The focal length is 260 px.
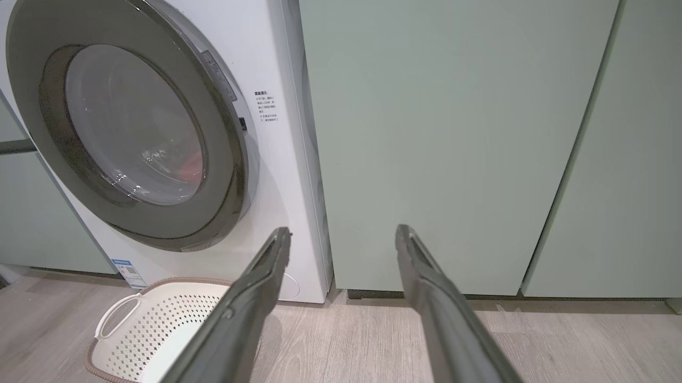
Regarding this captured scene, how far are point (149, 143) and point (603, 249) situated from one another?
924 mm

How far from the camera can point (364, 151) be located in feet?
1.441

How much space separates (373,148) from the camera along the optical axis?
17.10 inches

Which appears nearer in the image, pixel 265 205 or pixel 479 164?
pixel 479 164

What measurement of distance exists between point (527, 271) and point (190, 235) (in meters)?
0.723

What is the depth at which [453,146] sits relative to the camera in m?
0.418

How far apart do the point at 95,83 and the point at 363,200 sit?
0.543 metres

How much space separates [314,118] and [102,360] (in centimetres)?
60.6

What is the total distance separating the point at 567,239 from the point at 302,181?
20.21 inches

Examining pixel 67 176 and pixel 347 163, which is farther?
pixel 67 176

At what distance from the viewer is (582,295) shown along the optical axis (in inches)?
21.42

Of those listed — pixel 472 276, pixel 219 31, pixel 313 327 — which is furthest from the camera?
pixel 313 327

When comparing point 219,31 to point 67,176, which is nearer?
point 219,31

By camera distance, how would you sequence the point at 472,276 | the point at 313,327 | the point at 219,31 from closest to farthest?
the point at 219,31, the point at 472,276, the point at 313,327

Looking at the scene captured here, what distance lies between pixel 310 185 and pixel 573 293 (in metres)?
0.613

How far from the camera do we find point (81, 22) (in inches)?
14.82

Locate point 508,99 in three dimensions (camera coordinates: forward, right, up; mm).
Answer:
(375, 247, 140)

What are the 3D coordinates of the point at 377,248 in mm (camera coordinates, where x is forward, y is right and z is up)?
(545, 78, -117)

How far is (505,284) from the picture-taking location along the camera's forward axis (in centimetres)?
55.7

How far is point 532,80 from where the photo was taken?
0.359 meters

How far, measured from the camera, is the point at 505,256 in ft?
1.698

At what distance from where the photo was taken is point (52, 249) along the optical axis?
0.723m

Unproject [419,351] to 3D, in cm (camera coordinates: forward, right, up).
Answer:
(55.9, 17.1, -34.6)
